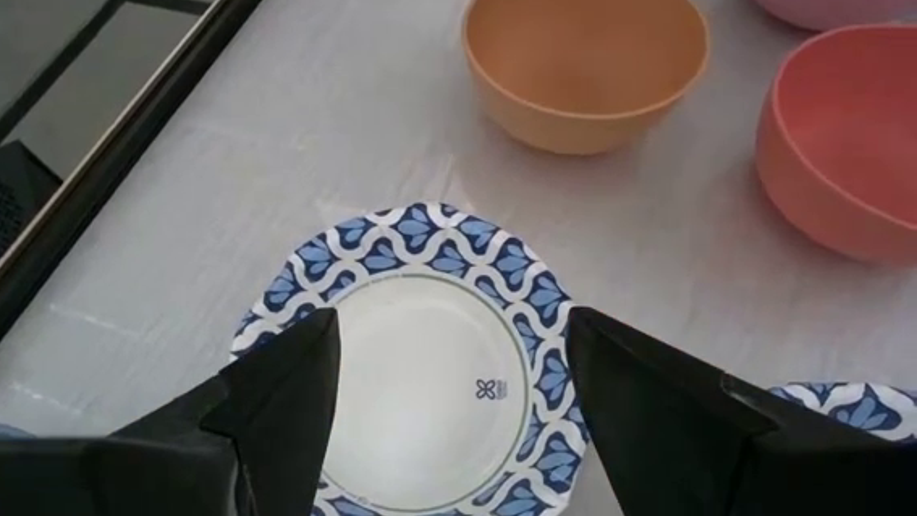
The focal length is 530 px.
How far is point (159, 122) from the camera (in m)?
0.416
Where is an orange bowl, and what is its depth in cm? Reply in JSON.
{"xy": [584, 29], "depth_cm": 39.4}
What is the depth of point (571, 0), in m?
0.386
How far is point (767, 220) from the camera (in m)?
0.340
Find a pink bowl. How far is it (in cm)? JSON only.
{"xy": [836, 148], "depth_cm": 34.4}
